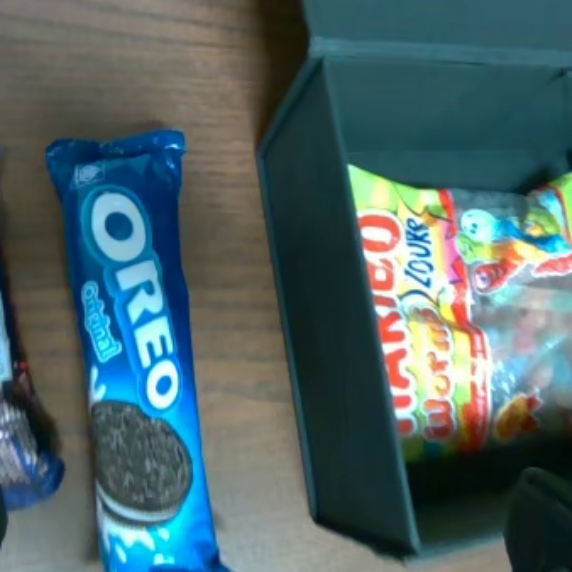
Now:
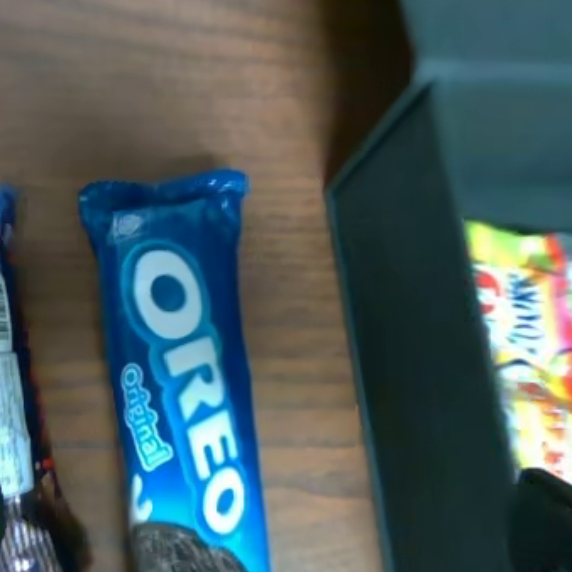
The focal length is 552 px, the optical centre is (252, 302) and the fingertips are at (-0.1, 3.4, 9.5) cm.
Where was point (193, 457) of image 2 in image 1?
[138, 351]
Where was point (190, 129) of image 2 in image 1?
[143, 100]
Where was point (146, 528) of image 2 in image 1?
[101, 406]
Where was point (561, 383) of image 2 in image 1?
[449, 309]
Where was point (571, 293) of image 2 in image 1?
[460, 237]
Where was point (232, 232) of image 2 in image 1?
[173, 181]
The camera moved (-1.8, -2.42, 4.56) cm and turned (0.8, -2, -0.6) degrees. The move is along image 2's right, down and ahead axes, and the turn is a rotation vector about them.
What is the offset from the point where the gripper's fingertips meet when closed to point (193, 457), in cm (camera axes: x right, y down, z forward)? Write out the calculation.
In image 1: (138, 351)
Lens distortion: small
With the camera's turn undone = (138, 351) rotated by (-0.8, 2, 0.6) degrees = (157, 357)
Shift in y = 357 - 457 = -100 px
Pixels from centre = 357 - 302 = 55 px
Depth = (focal length * move down - pixels from centre * move ahead) / shift = (552 * (-2.42) - 55 * 4.56) / (-100) = (-1335.84 - 250.8) / (-100) = -1586.64 / (-100) = 15.9 cm
Right of the camera = (x - centre x) * depth / focal length = (193 - 252) * 15.9 / 552 = -1.7 cm
Down from the camera = (y - centre y) * depth / focal length = (457 - 302) * 15.9 / 552 = 4.5 cm
From the fingertips = (right, down, depth) - fingertips = (-1.7, 4.5, 15.9) - (-0.1, 3.4, 9.5) = (-1.6, 1.1, 6.4) cm
Between the fingers? no
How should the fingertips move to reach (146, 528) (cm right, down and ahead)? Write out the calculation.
In image 1: (101, 406)
Lens distortion: small
With the camera's turn undone = (101, 406) rotated by (-0.8, 2, 0.6) degrees = (120, 412)
Shift in y = 412 - 528 = -116 px
Pixels from centre = 412 - 302 = 110 px
Depth = (focal length * move down - pixels from centre * move ahead) / shift = (552 * (-2.42) - 110 * 4.56) / (-116) = (-1335.84 - 501.6) / (-116) = -1837.44 / (-116) = 15.8 cm
Right of the camera = (x - centre x) * depth / focal length = (146 - 252) * 15.8 / 552 = -3.0 cm
Down from the camera = (y - centre y) * depth / focal length = (528 - 302) * 15.8 / 552 = 6.5 cm
From the fingertips = (right, down, depth) - fingertips = (-3.0, 6.5, 15.8) - (-0.1, 3.4, 9.5) = (-2.9, 3.1, 6.3) cm
Between the fingers? no
